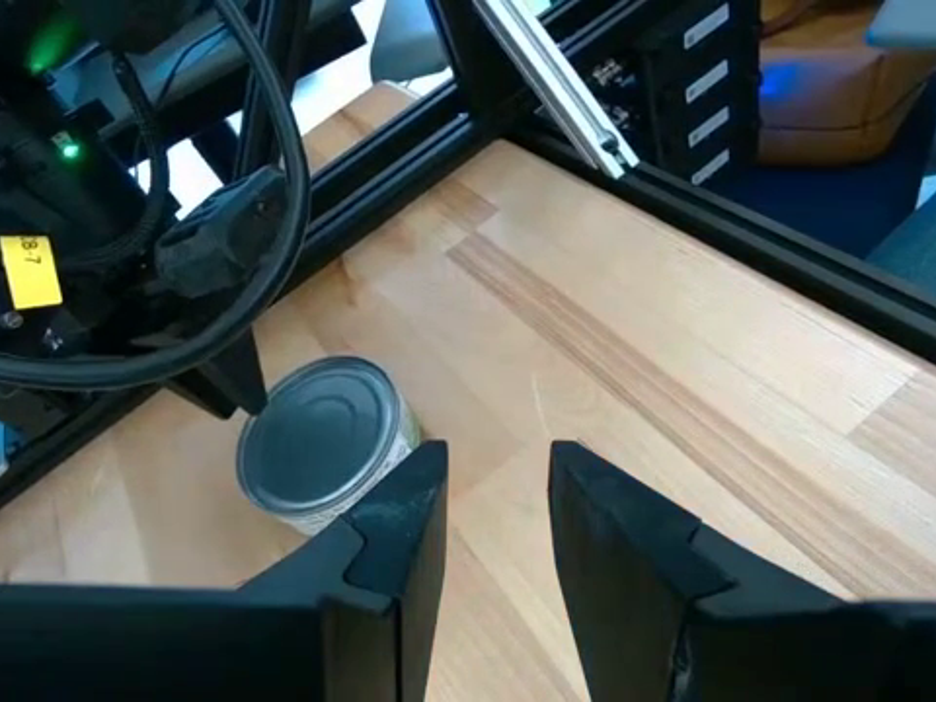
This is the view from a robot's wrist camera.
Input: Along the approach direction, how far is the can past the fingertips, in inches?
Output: 6.5 in.
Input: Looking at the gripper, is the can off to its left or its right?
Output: Left.
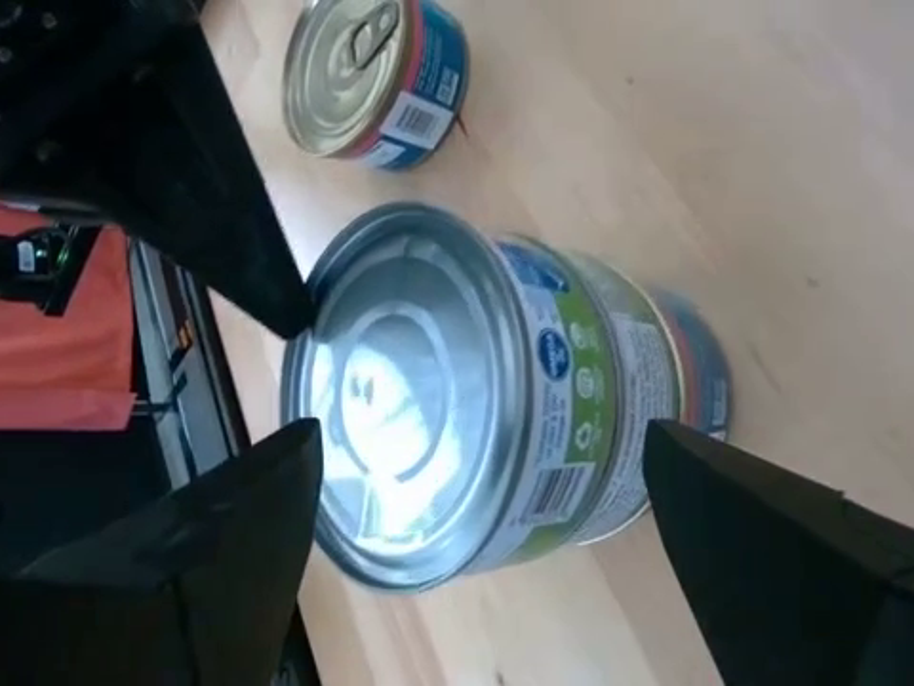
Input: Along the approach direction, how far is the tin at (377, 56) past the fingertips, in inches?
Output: 7.0 in.
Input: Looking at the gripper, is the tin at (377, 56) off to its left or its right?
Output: Left.
